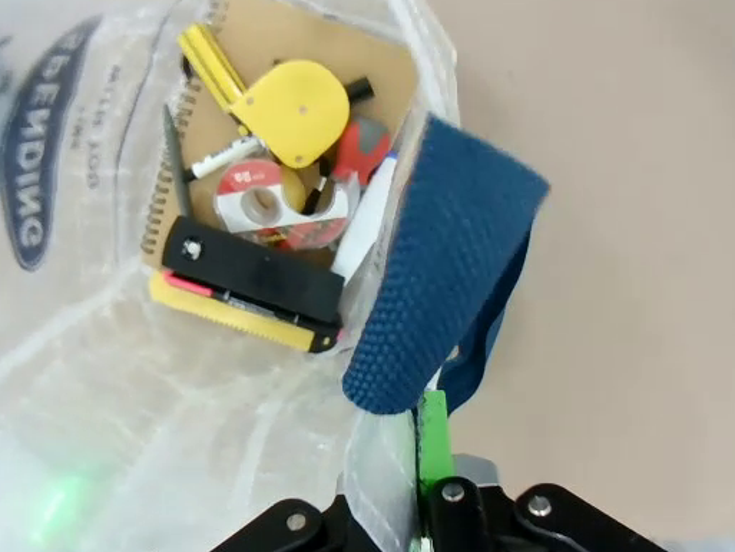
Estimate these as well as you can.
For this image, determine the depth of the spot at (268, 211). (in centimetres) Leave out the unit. 30.7
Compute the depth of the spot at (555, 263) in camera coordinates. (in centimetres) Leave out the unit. 36.2
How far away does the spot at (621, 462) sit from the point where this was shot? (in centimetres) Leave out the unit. 41.4
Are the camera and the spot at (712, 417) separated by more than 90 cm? No
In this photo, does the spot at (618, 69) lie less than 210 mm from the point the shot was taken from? No
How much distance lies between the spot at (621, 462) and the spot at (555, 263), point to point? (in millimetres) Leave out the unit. 208
